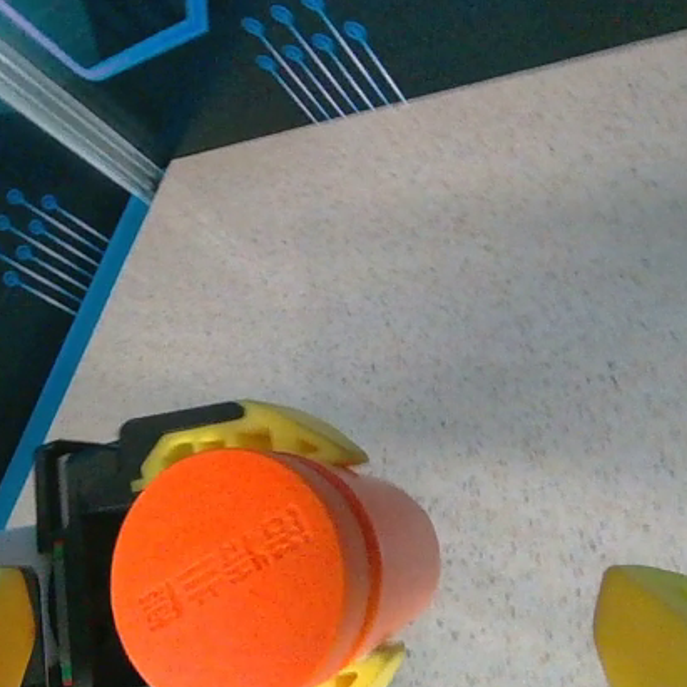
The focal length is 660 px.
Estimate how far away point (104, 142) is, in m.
0.85
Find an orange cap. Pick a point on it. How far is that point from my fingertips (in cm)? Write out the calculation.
Where the fingertips would meet: at (311, 600), depth ~ 9.3 cm
Orange cap: at (244, 577), depth ~ 12.1 cm
Ahead = object depth - fingertip depth = 12.1 - 9.3 = 2.8 cm
Right of the fingertips ~ -1.2 cm
Down from the fingertips ~ 0.6 cm
Total distance = sqrt(ahead**2 + right**2 + down**2) = sqrt(2.8**2 + (-1.2)**2 + 0.6**2) = 3.1 cm
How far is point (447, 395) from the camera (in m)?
0.45
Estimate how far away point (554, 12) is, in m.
0.47
